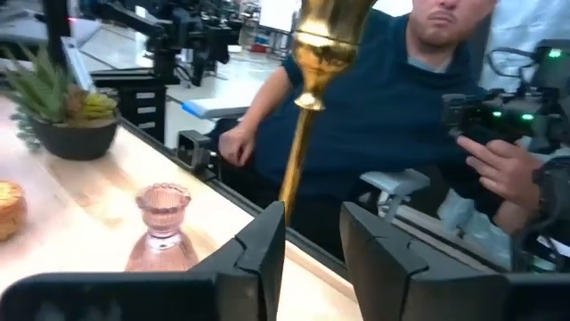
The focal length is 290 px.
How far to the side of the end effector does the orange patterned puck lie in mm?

249 mm to the left

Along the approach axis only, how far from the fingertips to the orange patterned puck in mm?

124 mm

